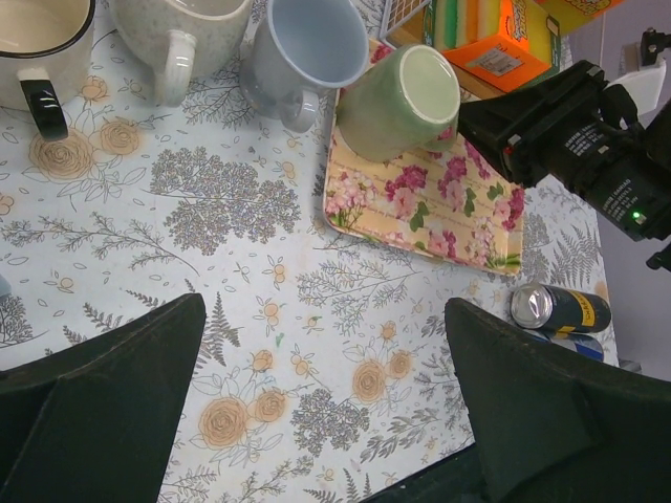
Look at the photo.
Which of these is closer to the viewer: the green mug at <402, 107> or the cream mug at <185, 39>? Tell me briefly.
The cream mug.
Grasp planning: width of the green mug at <402, 107>? Round it. Tell me briefly.
Best guess: 11 cm.
Give the depth of the floral tray relative to the camera. Round it. Tell me briefly.
About 48 cm.
